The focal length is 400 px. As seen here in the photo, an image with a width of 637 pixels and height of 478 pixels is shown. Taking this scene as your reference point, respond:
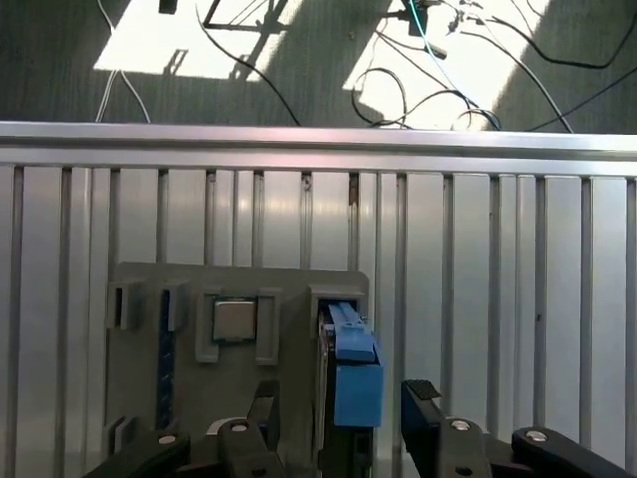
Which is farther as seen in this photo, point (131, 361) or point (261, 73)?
point (261, 73)

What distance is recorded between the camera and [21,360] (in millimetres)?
323

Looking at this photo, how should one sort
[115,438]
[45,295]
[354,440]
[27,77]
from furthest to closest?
[27,77]
[45,295]
[115,438]
[354,440]

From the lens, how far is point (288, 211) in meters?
0.334

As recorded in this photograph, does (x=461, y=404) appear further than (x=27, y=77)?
No

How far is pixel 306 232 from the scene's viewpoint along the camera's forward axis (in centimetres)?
33.6

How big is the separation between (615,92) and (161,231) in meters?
1.445

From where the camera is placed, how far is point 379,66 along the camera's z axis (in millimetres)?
1194

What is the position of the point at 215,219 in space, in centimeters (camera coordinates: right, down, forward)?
(-8.6, -1.6, 33.1)

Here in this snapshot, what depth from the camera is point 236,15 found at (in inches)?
46.69

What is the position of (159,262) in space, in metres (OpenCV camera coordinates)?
(-0.133, 0.020, 0.329)

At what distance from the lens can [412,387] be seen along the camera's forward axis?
0.138 metres

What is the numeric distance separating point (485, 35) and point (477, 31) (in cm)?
2.8

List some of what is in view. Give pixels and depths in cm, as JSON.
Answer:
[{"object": "square silver chip", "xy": [234, 319], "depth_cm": 31.0}, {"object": "disk", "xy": [344, 348], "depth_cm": 17.2}]

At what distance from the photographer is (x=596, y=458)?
3.72 inches

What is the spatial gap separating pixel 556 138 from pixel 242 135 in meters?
0.266

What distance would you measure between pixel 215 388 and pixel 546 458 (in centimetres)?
26.9

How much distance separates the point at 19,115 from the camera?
3.837 ft
